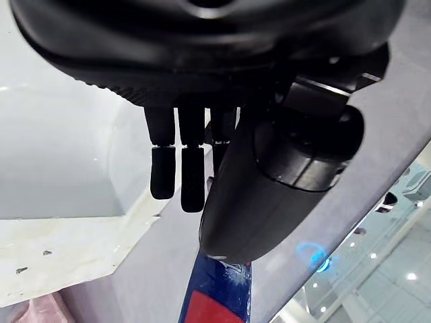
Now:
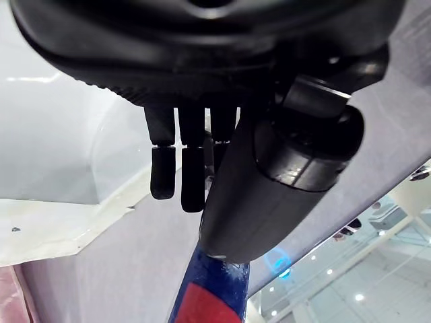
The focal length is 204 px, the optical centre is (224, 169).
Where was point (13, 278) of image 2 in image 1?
[56, 308]
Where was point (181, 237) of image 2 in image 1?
hidden
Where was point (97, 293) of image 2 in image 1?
[137, 311]
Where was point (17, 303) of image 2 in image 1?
out of view
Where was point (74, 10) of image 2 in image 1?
on the gripper
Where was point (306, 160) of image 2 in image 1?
on the gripper
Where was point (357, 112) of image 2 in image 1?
on the gripper
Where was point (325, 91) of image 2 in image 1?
on the gripper
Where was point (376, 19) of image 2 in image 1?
on the gripper
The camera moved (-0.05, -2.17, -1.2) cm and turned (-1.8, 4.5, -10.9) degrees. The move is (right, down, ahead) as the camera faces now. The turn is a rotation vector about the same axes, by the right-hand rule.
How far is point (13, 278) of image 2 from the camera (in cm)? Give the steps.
Same point in image 1: (56, 308)
Lens distortion: small
Corrected for the turn = (56, 308) rotated by (1.8, -4.5, 10.9) degrees = (6, 272)
Parallax in x = 6 − 13 = -7 px, too small to triangulate
Estimated depth ≈ 48.6 cm
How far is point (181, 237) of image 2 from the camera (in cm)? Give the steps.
Same point in image 1: hidden, so can't triangulate
Estimated depth ≈ 48.2 cm
